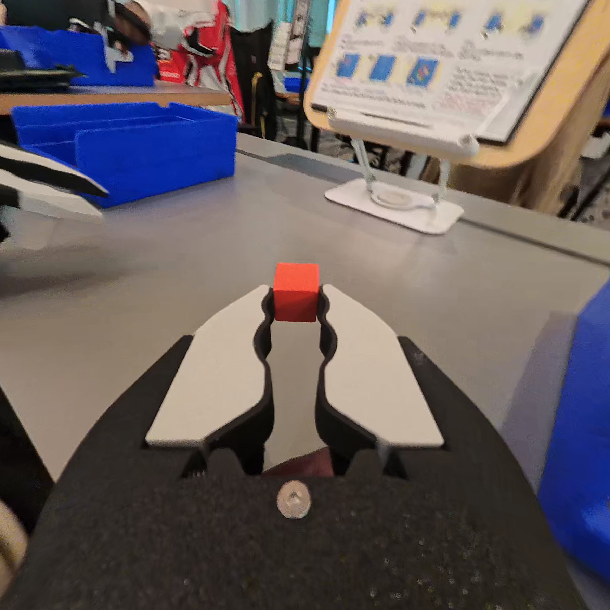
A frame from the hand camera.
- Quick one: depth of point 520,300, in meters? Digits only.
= 0.32
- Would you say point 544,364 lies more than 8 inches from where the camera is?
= yep
